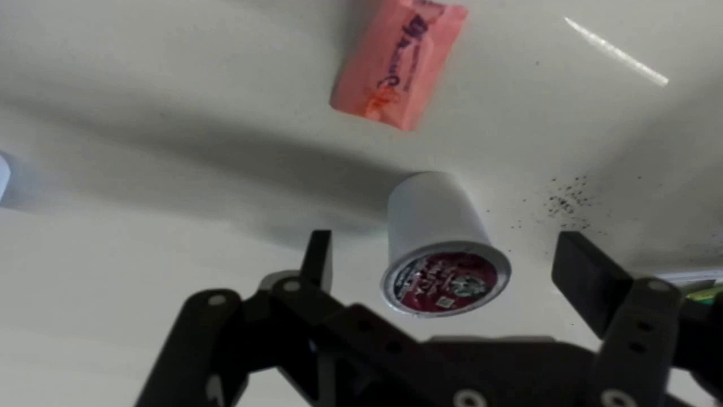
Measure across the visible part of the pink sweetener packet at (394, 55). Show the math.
True span ~ 2.9 cm
Edges: (358, 39), (439, 75)
Span in the image = sqrt((439 - 358)**2 + (75 - 39)**2) = 89 px
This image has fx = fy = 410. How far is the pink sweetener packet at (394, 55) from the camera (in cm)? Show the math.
Distance from the camera = focal length * true span / span in the image = 410 * 2.9 / 89 = 13.4 cm
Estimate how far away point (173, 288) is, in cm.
22.4
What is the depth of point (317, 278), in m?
0.126
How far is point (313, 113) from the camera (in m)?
0.153
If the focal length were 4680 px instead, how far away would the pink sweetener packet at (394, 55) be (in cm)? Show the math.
Distance from the camera = focal length * true span / span in the image = 4680 * 2.9 / 89 = 152.5 cm
